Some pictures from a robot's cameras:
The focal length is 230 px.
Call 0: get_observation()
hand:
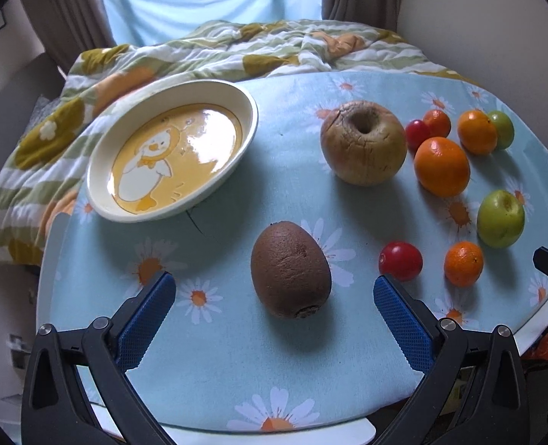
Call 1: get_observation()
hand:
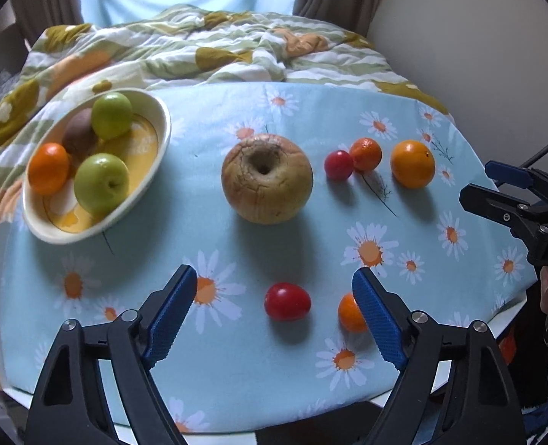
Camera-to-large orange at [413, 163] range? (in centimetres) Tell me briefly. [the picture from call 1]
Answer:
Estimated at 21 centimetres.
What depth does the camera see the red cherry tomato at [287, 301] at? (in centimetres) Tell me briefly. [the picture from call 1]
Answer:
Approximately 16 centimetres.
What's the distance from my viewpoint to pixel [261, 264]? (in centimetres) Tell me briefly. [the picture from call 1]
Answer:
19 centimetres.
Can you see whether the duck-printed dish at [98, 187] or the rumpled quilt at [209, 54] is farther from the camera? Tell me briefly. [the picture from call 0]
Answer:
Farther: the rumpled quilt
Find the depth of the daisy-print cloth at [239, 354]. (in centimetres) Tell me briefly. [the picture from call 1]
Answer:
Roughly 16 centimetres.
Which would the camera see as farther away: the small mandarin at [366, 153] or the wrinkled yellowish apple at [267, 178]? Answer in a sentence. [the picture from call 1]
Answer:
The small mandarin is more distant.
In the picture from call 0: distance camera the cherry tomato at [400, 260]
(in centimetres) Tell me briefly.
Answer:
Looks like 14 centimetres.
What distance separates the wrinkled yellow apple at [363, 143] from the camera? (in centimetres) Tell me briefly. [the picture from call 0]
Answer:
15 centimetres from the camera.
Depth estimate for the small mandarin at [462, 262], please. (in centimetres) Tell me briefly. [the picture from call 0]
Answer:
13 centimetres or so.
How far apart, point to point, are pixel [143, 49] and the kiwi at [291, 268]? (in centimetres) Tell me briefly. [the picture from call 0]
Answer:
Somewhere around 92 centimetres.
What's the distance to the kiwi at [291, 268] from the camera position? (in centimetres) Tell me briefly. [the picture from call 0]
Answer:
Depth: 13 centimetres.
